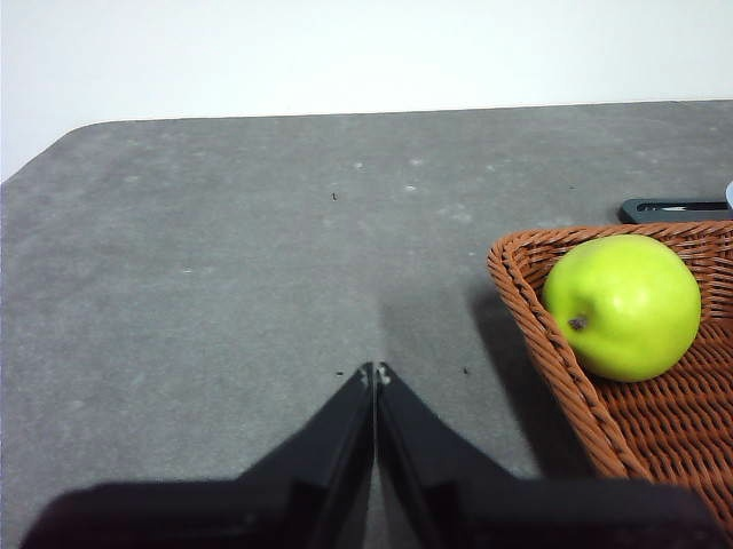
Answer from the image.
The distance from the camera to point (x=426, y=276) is 0.387m.
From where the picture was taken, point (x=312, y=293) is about 0.369m away.
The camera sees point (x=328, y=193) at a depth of 0.512m.
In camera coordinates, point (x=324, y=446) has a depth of 0.089m.
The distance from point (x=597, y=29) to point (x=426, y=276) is 0.534m.
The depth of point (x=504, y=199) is 0.498m.
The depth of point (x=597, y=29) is 0.709m.
